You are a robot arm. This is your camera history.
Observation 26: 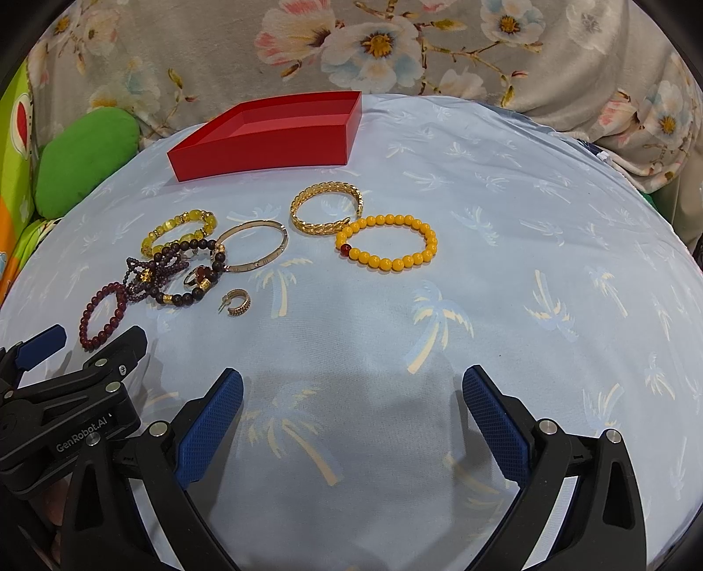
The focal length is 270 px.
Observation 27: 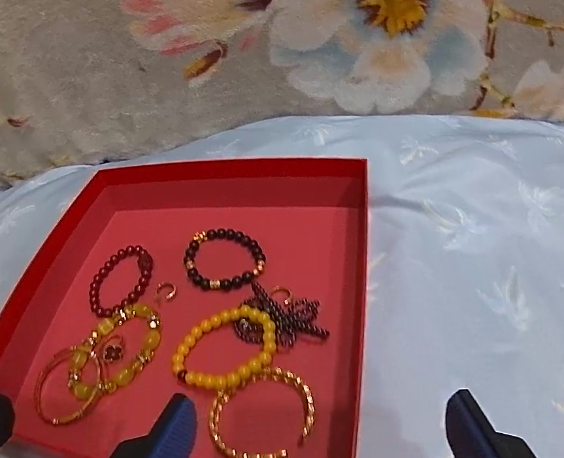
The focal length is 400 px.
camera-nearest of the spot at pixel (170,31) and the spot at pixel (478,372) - the spot at pixel (478,372)
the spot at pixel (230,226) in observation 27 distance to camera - 335 millimetres
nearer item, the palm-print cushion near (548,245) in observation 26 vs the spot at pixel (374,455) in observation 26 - the spot at pixel (374,455) in observation 26
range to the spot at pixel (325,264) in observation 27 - 290 millimetres
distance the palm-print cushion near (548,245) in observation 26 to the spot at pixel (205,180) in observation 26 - 378 millimetres
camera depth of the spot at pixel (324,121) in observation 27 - 416 millimetres
